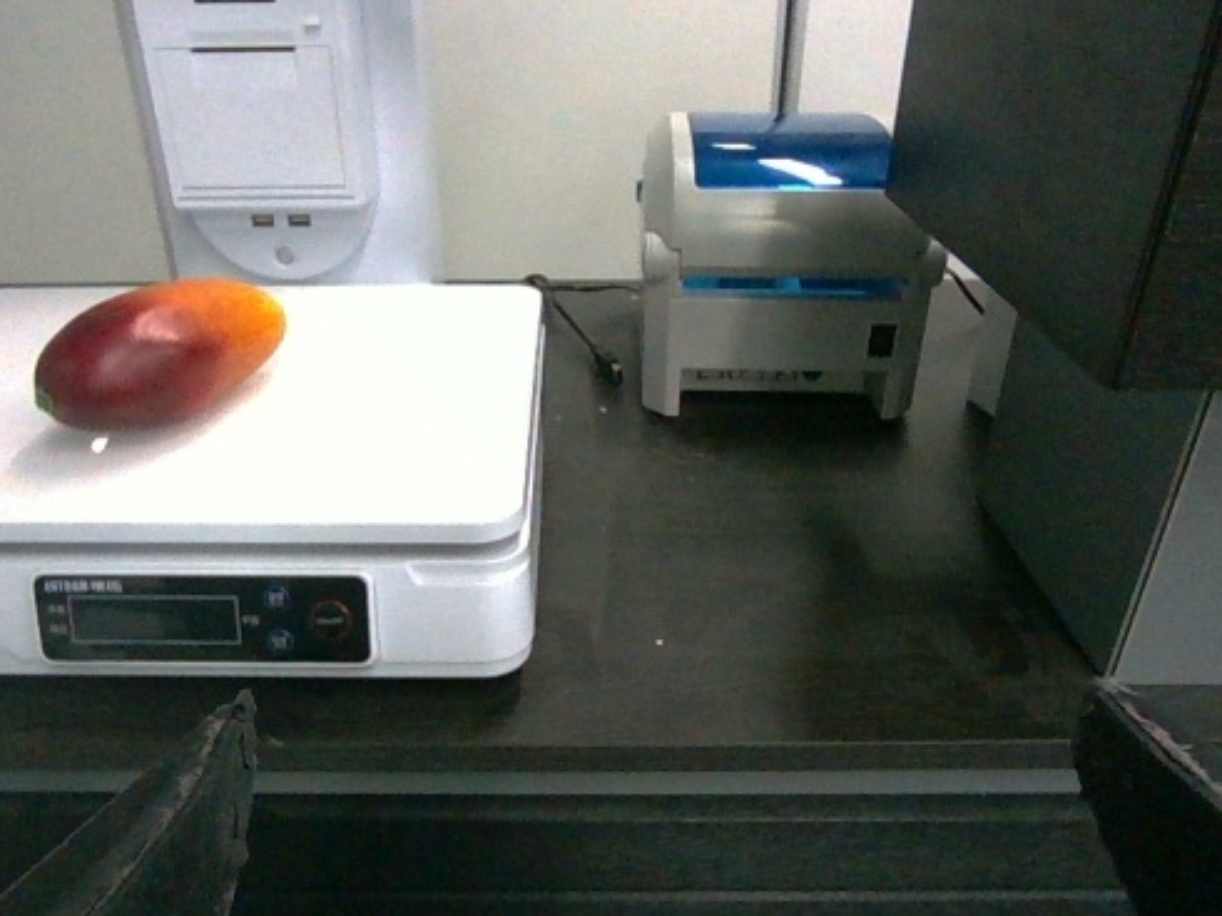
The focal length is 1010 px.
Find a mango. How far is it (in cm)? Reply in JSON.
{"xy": [158, 352], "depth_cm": 42.0}
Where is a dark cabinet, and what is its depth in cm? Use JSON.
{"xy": [1118, 113], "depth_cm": 30.3}
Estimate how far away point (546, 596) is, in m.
0.493
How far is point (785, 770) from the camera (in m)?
0.411
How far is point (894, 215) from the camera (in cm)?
59.6
